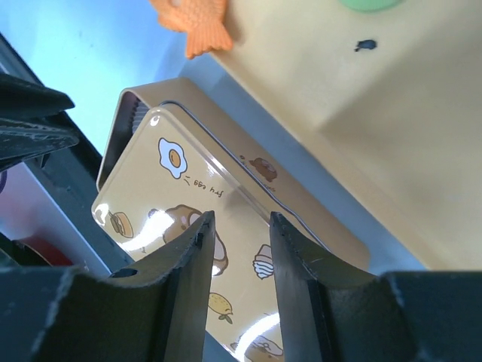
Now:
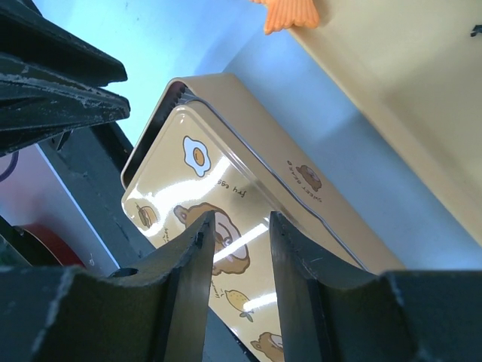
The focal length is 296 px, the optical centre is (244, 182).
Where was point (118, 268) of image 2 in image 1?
[112, 271]
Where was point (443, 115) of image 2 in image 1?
[347, 118]
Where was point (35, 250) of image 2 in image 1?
[34, 261]
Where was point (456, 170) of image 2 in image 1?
[366, 165]
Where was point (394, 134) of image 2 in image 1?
[310, 138]
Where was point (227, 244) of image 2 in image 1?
hidden
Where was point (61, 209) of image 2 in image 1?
[53, 221]
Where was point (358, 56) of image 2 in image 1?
[272, 71]
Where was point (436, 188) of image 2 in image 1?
[350, 183]
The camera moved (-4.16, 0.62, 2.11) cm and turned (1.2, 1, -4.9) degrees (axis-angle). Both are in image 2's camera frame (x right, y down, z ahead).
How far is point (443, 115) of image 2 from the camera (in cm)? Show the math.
In image 1: (347, 118)
Lens distortion: small
With the camera's turn undone = (347, 118) rotated by (-1.2, -1, 4.9) degrees = (346, 134)
Shift in x = 346 − 443 = -97 px
Pixels from centre = 346 − 244 = 102 px
Depth = (focal length × move right − pixels from centre × move ahead) ÷ shift = (296 × (-4.16) − 102 × 2.11) ÷ (-97) = (-1231.36 − 215.22) ÷ (-97) = -1446.58 ÷ (-97) = 14.9 cm
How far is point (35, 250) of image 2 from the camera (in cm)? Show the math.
In image 1: (34, 261)
Lens distortion: small
With the camera's turn undone = (34, 261) rotated by (-1.2, -1, 4.9) degrees = (19, 250)
Shift in x = 19 − 35 = -16 px
Pixels from centre = 19 − 244 = -225 px
Depth = (focal length × move right − pixels from centre × move ahead) ÷ shift = (296 × (-4.16) − (-225) × 2.11) ÷ (-16) = (-1231.36 − (-474.75)) ÷ (-16) = -756.61 ÷ (-16) = 47.3 cm
